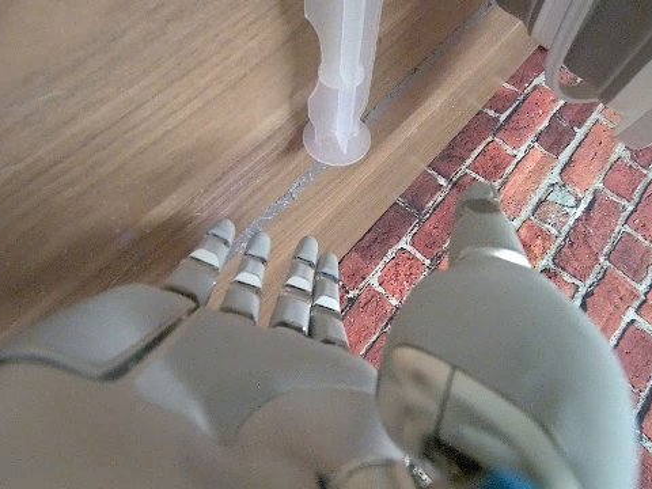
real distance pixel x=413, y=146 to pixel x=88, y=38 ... 420 mm
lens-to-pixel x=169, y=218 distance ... 194 mm
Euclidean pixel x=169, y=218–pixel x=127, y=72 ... 82 mm
